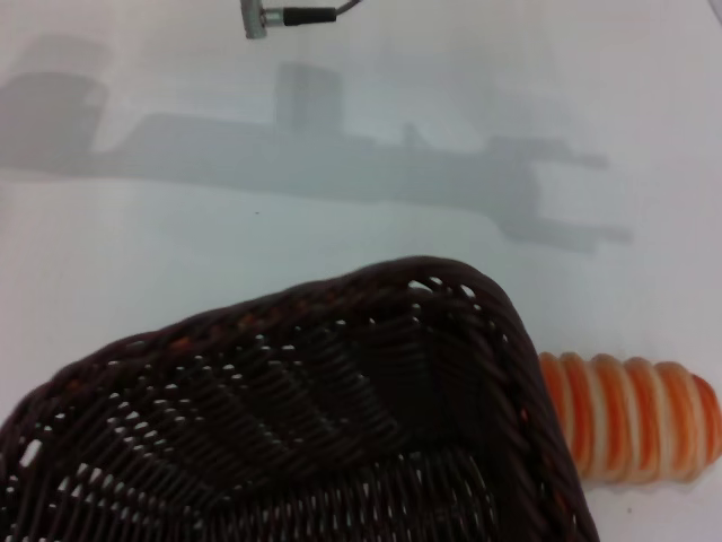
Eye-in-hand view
- viewer distance to the surface at <548, 22>: 57.7 cm
- distance from the bread near <633, 418> to the surface at <548, 22>: 38.0 cm
- excess range of the surface at <635, 99> relative to the bread near <633, 418>: 21.6 cm
